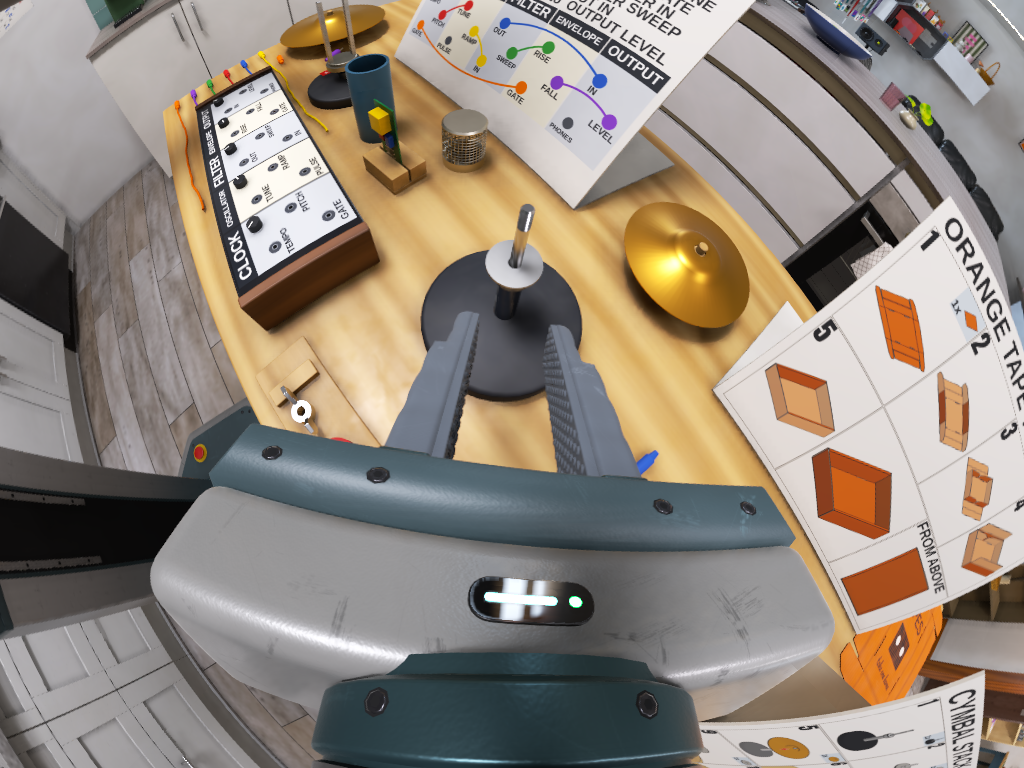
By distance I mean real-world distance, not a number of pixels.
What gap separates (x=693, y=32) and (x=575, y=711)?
0.434 metres

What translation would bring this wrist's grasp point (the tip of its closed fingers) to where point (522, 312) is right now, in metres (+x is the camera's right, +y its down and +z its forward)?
(0.009, -0.035, 0.110)

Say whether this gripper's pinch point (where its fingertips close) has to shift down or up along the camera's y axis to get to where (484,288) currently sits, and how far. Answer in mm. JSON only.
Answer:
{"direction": "up", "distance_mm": 56}

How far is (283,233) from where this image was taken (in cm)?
29.1

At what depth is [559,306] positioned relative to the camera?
0.329 metres

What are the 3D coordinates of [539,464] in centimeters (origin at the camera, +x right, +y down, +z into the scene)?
(2.3, 6.6, 31.6)

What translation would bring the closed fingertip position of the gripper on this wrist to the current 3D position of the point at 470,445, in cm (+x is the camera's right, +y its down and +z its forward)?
(-3.4, 7.4, 10.7)

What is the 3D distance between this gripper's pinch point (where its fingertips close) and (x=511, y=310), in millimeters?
95

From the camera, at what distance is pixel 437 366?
0.454ft

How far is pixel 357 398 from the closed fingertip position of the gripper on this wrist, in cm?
17.2

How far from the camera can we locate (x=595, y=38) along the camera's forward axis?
28.0 cm

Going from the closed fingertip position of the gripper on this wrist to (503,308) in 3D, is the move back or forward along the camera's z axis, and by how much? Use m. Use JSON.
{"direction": "forward", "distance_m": 0.085}

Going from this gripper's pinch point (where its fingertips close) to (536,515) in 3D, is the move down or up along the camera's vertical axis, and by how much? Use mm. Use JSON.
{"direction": "down", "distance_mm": 48}

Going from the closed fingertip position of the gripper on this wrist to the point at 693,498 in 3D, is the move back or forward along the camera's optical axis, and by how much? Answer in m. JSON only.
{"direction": "back", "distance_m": 0.128}

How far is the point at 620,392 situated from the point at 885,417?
26.3 cm

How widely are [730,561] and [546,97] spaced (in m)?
0.447

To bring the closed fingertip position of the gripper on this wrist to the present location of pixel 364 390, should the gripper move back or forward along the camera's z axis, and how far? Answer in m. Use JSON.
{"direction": "forward", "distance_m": 0.108}

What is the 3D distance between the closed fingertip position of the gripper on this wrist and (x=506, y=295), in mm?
76

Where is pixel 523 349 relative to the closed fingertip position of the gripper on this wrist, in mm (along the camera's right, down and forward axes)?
(9, -4, 105)

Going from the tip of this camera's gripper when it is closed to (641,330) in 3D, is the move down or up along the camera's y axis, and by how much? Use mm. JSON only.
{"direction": "up", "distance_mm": 28}
